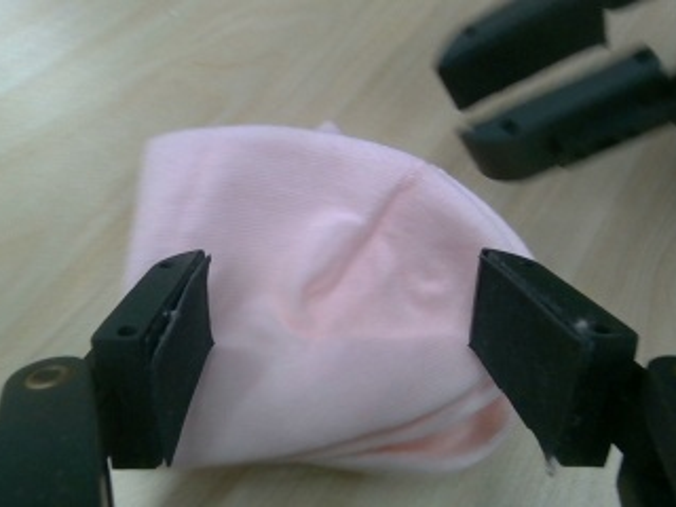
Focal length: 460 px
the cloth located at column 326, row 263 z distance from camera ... 4 inches
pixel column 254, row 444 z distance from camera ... 3 inches
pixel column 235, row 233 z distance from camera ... 4 inches
